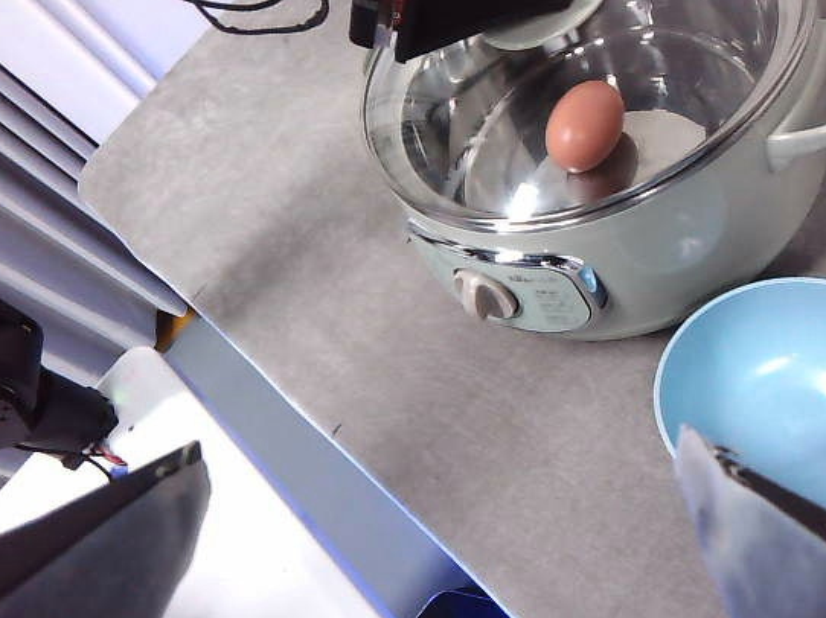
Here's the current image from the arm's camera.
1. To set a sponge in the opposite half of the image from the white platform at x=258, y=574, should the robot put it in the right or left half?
right
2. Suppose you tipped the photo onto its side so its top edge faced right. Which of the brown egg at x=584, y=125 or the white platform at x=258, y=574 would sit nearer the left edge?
the white platform
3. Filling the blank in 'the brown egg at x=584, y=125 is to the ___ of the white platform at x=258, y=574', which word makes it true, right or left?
right
